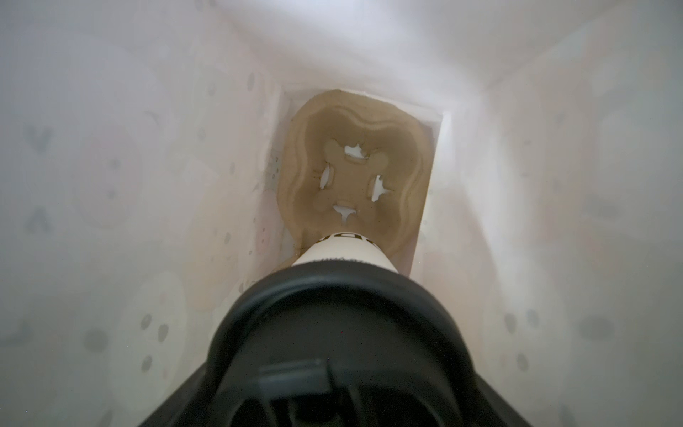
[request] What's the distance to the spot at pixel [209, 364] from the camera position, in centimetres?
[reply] 7.3 centimetres
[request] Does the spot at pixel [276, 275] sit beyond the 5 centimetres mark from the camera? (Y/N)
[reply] Y
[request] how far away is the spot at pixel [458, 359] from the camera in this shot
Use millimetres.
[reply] 70 millimetres
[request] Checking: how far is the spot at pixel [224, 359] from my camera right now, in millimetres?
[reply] 72 millimetres
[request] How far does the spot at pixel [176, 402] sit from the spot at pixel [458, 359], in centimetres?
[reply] 8.1 centimetres
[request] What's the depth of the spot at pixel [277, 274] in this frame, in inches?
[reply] 2.8 inches
